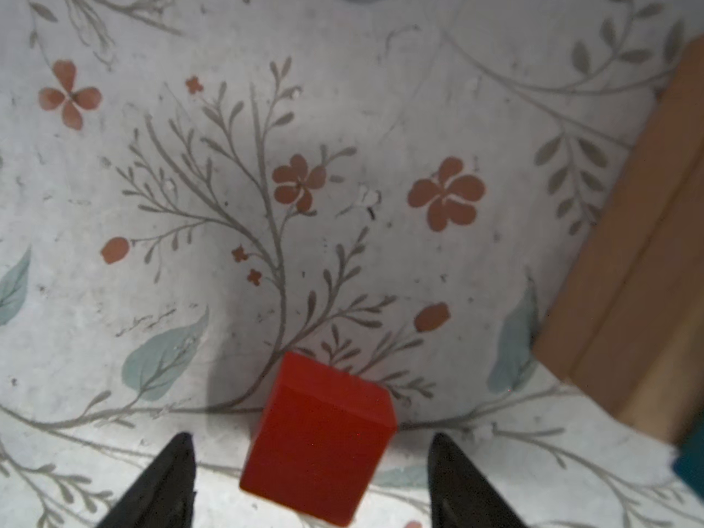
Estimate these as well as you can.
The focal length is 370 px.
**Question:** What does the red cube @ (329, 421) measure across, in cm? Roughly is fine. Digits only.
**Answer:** 3

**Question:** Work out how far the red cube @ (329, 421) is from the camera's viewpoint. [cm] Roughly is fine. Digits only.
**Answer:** 9

